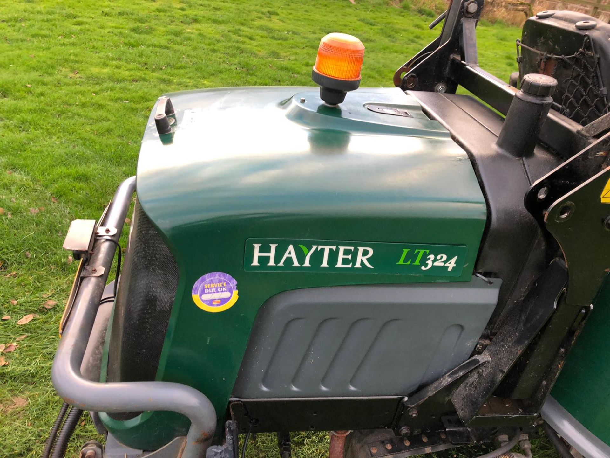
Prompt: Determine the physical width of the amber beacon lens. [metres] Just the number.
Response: 0.11

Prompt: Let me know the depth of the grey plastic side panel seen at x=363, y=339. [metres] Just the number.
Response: 1.91

